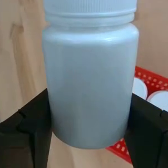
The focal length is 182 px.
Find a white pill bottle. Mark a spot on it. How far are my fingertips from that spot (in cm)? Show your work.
Where the fingertips would meet: pixel (89, 97), depth ≈ 10.9 cm
White pill bottle: pixel (89, 56), depth ≈ 6.1 cm
Forward = object depth - fingertip depth = 6.1 - 10.9 = -4.8 cm
Right of the fingertips ≈ -0.5 cm
Down from the fingertips ≈ -2.2 cm
Distance = √(forward² + right² + down²) = √((-4.8)² + (-0.5)² + (-2.2)²) = 5.3 cm
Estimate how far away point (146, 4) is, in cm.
29.9
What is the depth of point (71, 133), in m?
0.075
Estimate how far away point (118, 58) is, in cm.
6.3
